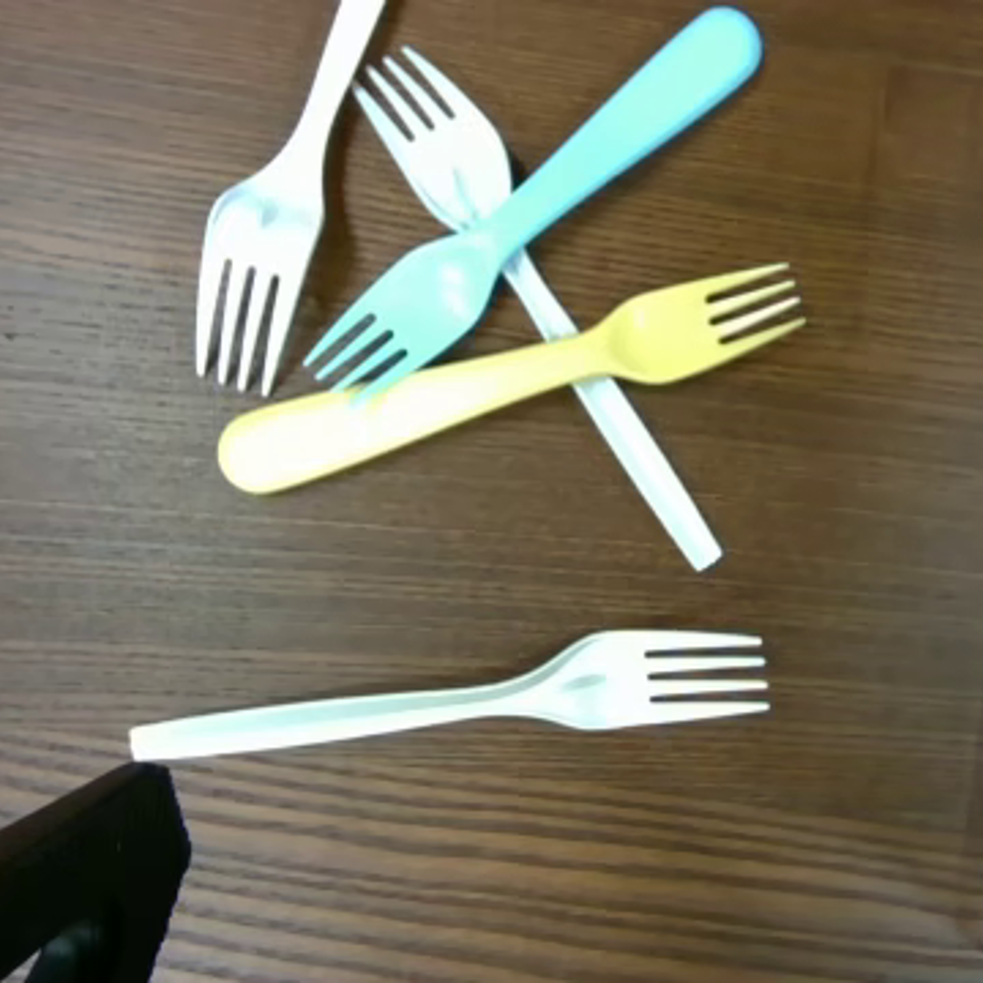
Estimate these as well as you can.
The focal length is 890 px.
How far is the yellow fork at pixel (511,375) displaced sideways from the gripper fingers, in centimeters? The sideways correction needed to align the end effector with the yellow fork at pixel (511,375) is 2.5 centimeters left.
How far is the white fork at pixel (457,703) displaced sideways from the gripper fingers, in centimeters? The sideways correction needed to align the end effector with the white fork at pixel (457,703) is 3.9 centimeters left.
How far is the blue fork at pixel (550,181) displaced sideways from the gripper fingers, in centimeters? The sideways correction needed to align the end effector with the blue fork at pixel (550,181) is 1.5 centimeters left.
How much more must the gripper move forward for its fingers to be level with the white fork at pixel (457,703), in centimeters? Counting only the direction the gripper points, the white fork at pixel (457,703) is ahead of the jaw tips by 11.7 centimeters.
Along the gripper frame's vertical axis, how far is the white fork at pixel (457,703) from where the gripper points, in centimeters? In the gripper's frame, the vertical correction needed to align with the white fork at pixel (457,703) is 8.2 centimeters down.
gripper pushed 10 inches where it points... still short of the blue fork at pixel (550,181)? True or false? false
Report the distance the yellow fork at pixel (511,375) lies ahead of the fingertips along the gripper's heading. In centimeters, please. Counting only the direction the gripper points, the yellow fork at pixel (511,375) is ahead of the jaw tips by 15.3 centimeters.
